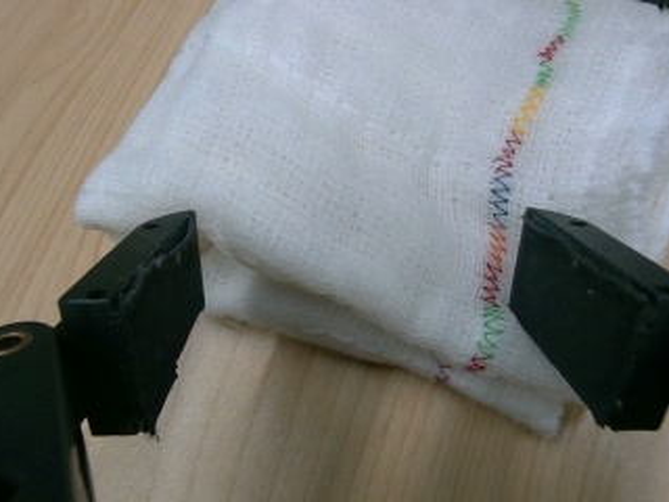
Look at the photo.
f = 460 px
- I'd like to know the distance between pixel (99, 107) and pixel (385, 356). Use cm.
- 13.8cm
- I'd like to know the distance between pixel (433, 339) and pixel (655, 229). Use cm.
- 5.6cm
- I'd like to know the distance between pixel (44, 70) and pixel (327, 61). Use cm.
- 13.4cm
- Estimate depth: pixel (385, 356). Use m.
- 0.113m
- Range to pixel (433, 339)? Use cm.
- 9.4cm
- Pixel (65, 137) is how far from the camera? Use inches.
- 6.4in
